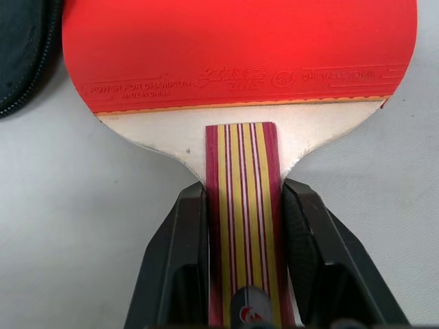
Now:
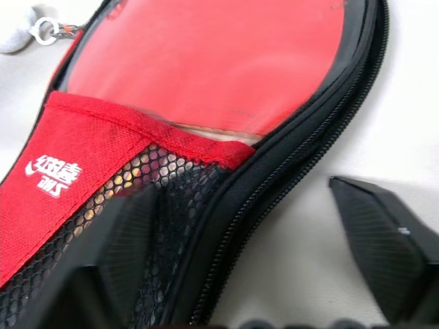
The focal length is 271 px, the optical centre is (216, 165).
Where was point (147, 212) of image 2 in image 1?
on the gripper
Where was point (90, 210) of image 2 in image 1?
out of view
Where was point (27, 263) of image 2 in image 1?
out of view
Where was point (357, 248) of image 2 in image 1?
on the gripper
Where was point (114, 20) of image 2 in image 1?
out of view
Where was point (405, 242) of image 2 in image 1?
on the gripper
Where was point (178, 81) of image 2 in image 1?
out of view
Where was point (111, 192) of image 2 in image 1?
out of view
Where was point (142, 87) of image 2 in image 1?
out of view
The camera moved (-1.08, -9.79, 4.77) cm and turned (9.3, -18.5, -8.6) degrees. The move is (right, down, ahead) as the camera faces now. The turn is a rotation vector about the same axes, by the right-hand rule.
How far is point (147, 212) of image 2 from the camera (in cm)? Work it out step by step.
Same point in image 1: it moves with the camera, so can't triangulate
Estimated depth ≈ 8.9 cm
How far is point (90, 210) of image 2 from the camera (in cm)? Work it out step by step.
Same point in image 1: out of view, so can't triangulate
Estimated depth ≈ 10.4 cm
